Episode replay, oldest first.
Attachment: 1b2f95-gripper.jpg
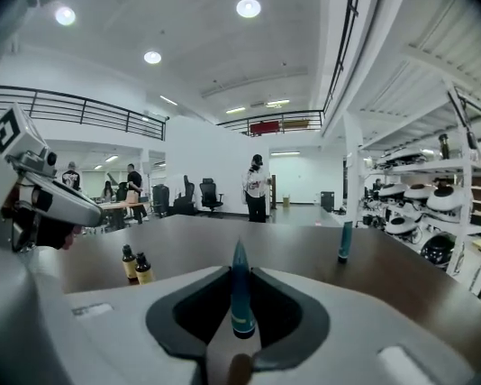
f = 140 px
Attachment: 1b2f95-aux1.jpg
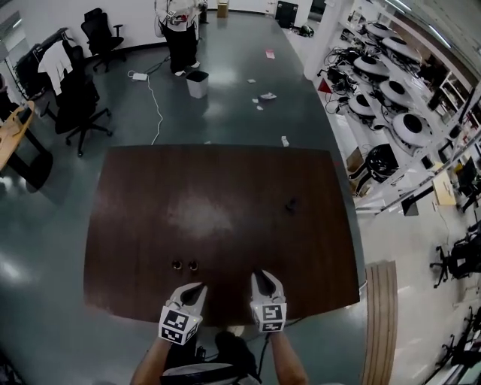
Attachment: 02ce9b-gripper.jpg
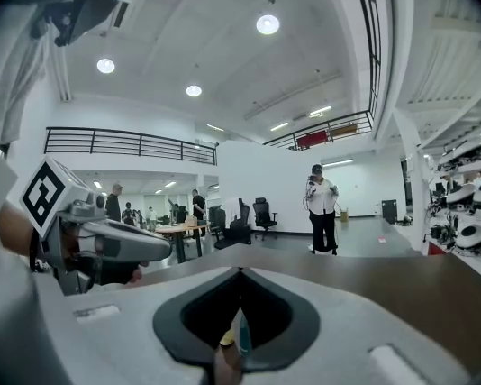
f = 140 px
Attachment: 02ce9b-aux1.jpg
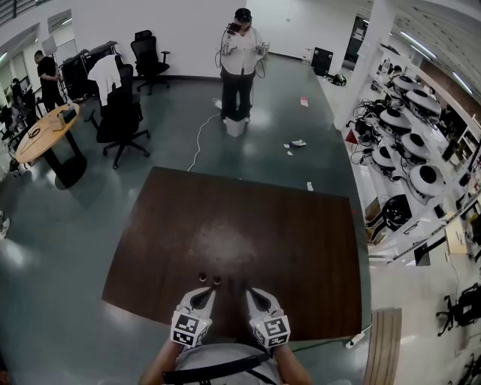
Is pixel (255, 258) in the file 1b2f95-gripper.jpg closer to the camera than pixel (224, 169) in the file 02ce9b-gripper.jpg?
Yes.
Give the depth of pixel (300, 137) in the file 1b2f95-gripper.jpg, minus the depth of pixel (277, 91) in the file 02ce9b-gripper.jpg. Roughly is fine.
-0.9 meters.
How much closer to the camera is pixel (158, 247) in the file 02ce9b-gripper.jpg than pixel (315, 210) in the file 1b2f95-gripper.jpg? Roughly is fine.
4.3 meters.
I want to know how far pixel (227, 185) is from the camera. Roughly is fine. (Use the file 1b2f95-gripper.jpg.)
4.0 meters.
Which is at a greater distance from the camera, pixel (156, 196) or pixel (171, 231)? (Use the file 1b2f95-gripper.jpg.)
Pixel (156, 196).
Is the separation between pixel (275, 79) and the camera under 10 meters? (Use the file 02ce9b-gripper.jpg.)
Yes.
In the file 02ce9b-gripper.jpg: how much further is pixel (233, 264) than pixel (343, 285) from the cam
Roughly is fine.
0.3 meters.
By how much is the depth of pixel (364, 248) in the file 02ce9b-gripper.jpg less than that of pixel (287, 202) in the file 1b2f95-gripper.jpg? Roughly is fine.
3.5 meters.
